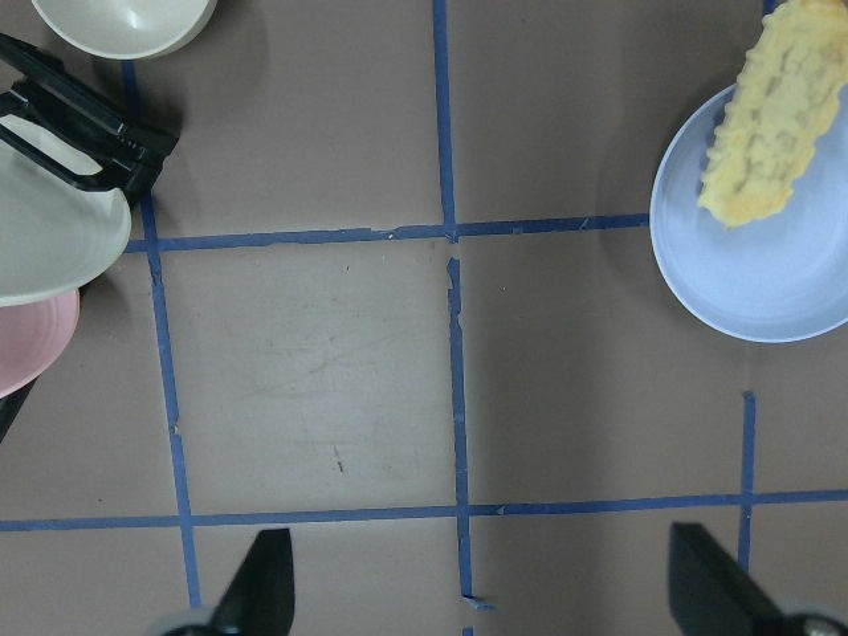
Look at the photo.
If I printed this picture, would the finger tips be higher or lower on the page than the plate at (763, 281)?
lower
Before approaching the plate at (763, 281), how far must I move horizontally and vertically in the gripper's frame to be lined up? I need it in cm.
25.1 cm right, 5.1 cm up
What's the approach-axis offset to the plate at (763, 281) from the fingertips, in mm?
335 mm
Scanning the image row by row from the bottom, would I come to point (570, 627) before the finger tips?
yes
